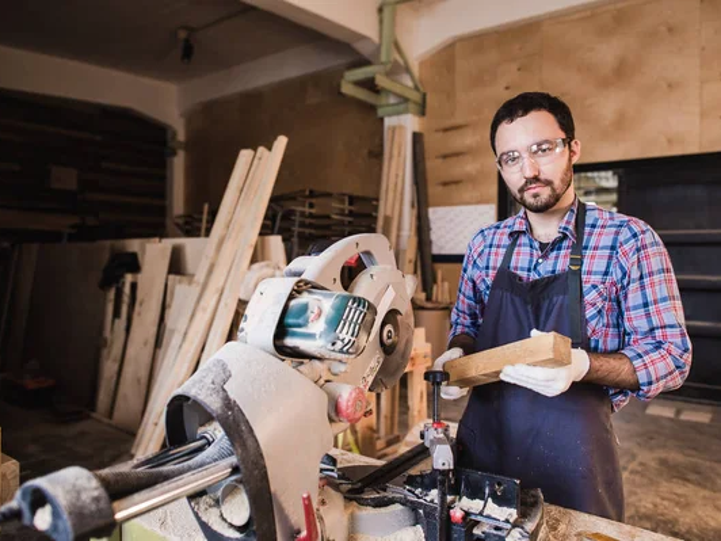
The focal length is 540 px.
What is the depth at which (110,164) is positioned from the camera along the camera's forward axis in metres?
7.68

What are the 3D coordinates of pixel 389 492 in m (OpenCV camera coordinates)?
(0.06, 0.42, 1.02)

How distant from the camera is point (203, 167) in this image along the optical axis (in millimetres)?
7993

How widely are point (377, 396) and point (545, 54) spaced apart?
3.46 m

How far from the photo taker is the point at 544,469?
127 centimetres

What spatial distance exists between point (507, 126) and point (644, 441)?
3.13m

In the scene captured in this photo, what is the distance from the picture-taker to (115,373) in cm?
416

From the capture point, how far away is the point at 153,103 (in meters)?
7.84

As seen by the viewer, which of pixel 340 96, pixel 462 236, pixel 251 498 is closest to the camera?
pixel 251 498

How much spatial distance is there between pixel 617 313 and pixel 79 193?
7.55 meters

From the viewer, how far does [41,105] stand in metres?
7.04

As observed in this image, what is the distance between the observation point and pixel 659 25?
4.35m

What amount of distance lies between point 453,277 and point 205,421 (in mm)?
4668

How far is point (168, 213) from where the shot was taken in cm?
821

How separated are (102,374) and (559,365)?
13.5 ft

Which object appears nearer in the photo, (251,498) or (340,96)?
(251,498)

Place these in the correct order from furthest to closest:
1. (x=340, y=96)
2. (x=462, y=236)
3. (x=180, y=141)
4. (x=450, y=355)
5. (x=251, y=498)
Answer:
(x=180, y=141) → (x=340, y=96) → (x=462, y=236) → (x=450, y=355) → (x=251, y=498)

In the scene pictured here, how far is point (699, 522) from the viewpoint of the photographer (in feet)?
8.34

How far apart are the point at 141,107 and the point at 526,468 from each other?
7774 millimetres

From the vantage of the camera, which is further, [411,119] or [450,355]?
[411,119]

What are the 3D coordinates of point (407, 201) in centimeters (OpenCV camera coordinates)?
(48, -70, 547)

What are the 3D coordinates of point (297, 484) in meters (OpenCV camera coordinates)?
(-0.09, 0.31, 0.77)

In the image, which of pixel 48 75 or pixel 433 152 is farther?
pixel 48 75
